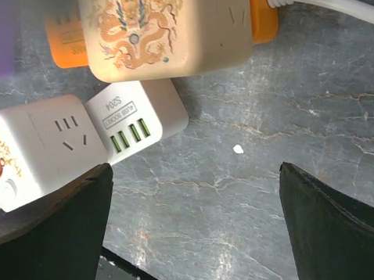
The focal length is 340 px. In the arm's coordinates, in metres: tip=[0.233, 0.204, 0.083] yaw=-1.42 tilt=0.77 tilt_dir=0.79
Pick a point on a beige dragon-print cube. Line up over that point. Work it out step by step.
Beige dragon-print cube: pixel (162, 10)
Going straight down, the gripper lands at: (258, 129)
Error right in the picture: about -0.004 m
Error up in the picture: about 0.066 m
Picture right, in the arm's axes = (cos(yaw), sin(yaw)) = (cos(-1.42), sin(-1.42)) = (0.150, -0.989)
Picture up, in the arm's axes = (-sin(yaw), cos(yaw)) = (0.989, 0.150)
Move = error right * picture right + error up * picture up = -0.004 * (0.150, -0.989) + 0.066 * (0.989, 0.150) = (0.065, 0.014) m
Target = tip + move = (0.233, 0.204) + (0.065, 0.014) = (0.298, 0.218) m
Distance to move = sqrt(0.065^2 + 0.014^2) = 0.066 m
Lined up before the move (within 0.02 m)? 0.066 >= 0.02, so no
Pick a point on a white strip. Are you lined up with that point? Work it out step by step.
White strip: pixel (37, 146)
Going straight down, the gripper lands at: (258, 129)
Error right in the picture: about -0.106 m
Error up in the picture: about -0.005 m
Picture right, in the arm's axes = (cos(yaw), sin(yaw)) = (cos(-1.42), sin(-1.42)) = (0.150, -0.989)
Picture up, in the arm's axes = (-sin(yaw), cos(yaw)) = (0.989, 0.150)
Move = error right * picture right + error up * picture up = -0.106 * (0.150, -0.989) + (-0.005) * (0.989, 0.150) = (-0.021, 0.104) m
Target = tip + move = (0.233, 0.204) + (-0.021, 0.104) = (0.212, 0.308) m
Distance to move = sqrt((-0.021)^2 + 0.104^2) = 0.106 m
Lined up (within 0.02 m)? 0.106 >= 0.02, so no
